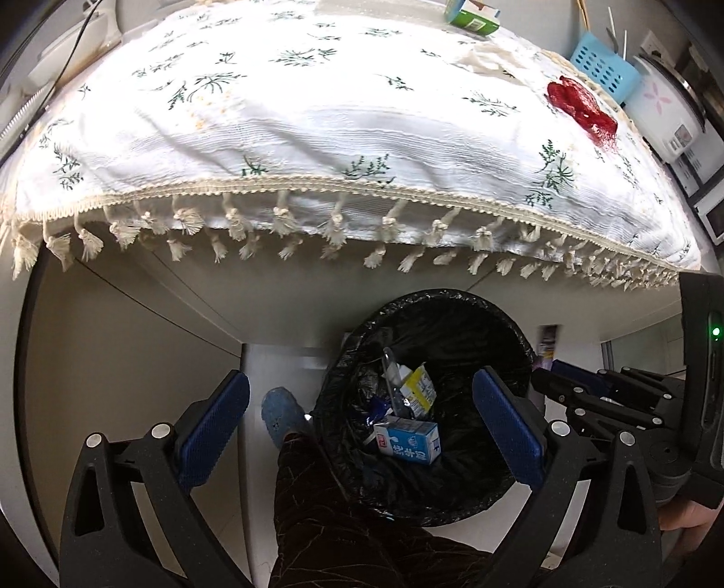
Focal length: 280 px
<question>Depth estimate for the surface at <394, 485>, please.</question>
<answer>29.5cm</answer>
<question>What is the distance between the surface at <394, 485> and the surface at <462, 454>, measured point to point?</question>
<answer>13.8cm</answer>
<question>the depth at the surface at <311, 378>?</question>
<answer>85.8cm</answer>
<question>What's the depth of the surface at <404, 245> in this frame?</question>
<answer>19.8cm</answer>
